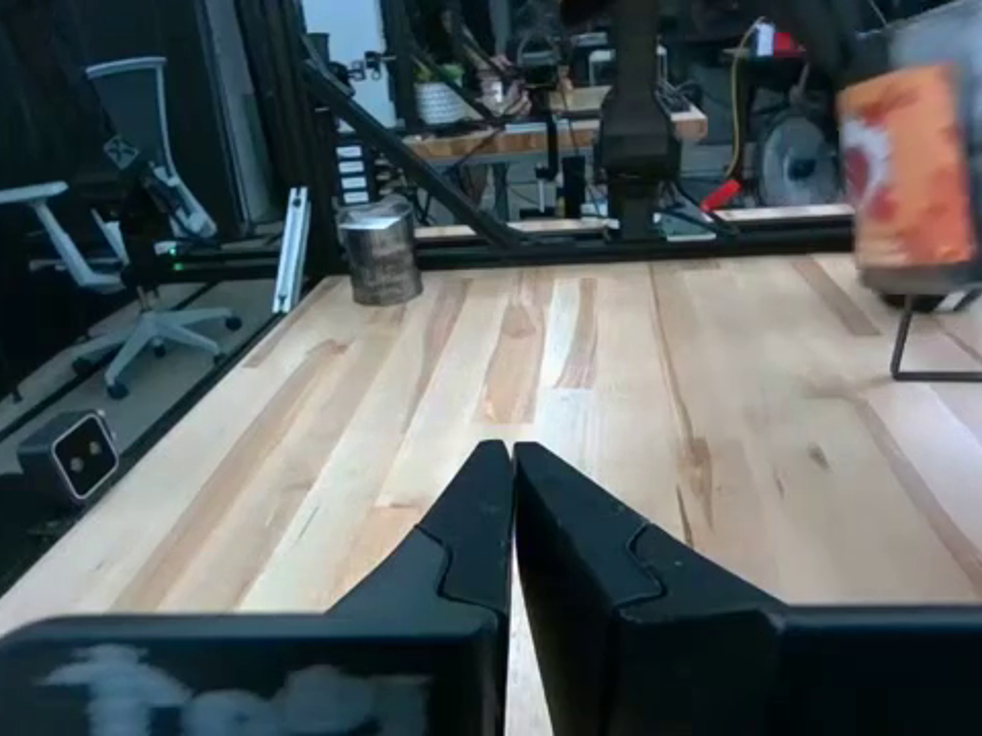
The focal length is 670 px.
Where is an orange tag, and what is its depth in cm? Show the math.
Pixel: (901, 133)
Endpoints: (892, 73), (919, 265)
Span in pixels = sqrt((919 - 892)^2 + (265 - 73)^2) = 194 px
True span ≈ 7.1 cm
Distance = focal length * true span / span in pixels = 670 * 7.1 / 194 = 24.5 cm
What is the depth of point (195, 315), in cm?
297.6
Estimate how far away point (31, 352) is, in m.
2.746
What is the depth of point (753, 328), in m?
0.552
